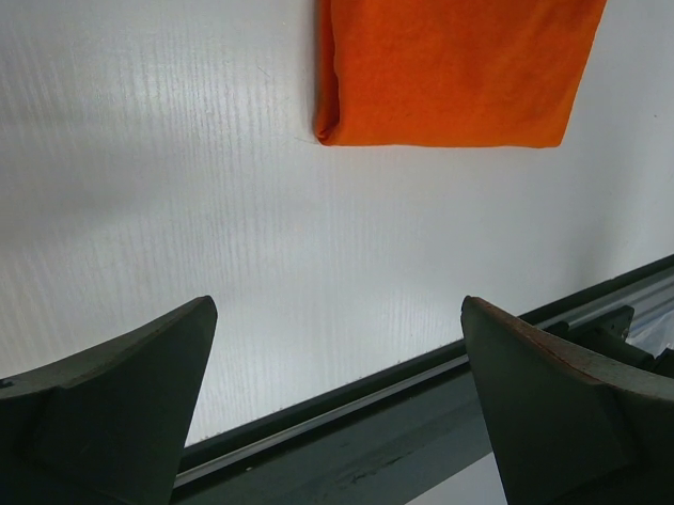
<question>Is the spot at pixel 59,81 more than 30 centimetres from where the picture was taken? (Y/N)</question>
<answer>N</answer>
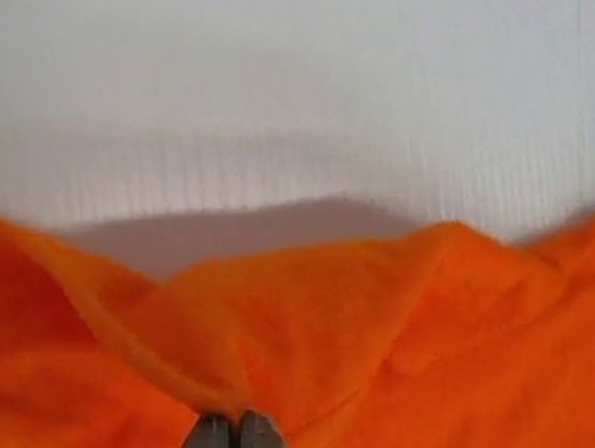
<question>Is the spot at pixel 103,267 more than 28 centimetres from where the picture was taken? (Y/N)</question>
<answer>N</answer>
